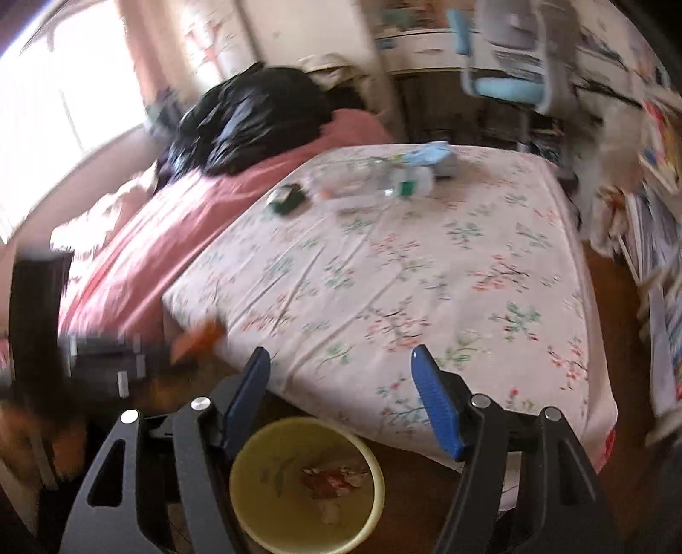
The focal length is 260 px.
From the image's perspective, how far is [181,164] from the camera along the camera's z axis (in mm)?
760

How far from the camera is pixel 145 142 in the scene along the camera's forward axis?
39.70 inches

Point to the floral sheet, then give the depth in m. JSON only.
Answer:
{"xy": [405, 277], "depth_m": 0.223}

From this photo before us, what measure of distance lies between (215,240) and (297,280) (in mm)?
204

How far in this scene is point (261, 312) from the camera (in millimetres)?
239

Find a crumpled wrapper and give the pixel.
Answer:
[333,477]

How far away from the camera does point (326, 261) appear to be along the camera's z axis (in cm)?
26.9

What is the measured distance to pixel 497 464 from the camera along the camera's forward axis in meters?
0.04

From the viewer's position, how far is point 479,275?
20.0 cm

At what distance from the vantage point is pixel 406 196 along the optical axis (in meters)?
0.32

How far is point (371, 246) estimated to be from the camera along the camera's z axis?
0.878ft

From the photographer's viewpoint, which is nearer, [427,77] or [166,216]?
[166,216]

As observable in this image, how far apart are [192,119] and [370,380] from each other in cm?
102.2

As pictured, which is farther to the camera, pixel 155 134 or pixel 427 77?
pixel 427 77

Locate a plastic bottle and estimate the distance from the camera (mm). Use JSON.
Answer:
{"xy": [375, 183], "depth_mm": 277}

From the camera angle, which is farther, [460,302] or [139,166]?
[139,166]

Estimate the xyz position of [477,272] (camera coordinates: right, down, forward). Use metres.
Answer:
(0.117, -0.012, 0.203)

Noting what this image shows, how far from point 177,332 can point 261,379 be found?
0.25 meters

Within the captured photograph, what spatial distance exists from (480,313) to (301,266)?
0.18m

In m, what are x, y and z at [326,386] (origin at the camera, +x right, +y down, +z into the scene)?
(-0.010, 0.068, 0.168)
